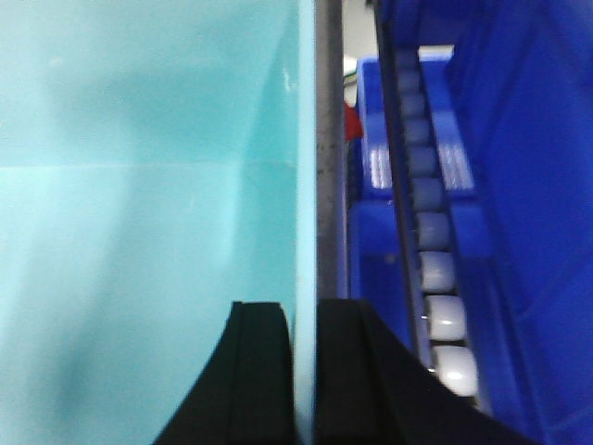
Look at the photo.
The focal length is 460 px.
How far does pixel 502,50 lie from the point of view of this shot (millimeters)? Looks like 343 millimeters.
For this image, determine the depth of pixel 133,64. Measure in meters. That's 0.201 meters.
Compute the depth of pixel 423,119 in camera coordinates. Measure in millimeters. Estimated at 452 millimeters.
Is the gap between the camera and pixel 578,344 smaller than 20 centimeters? no
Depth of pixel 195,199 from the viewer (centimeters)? That's 23.4 centimeters.
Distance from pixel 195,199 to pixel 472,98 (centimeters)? ~29.0 centimeters
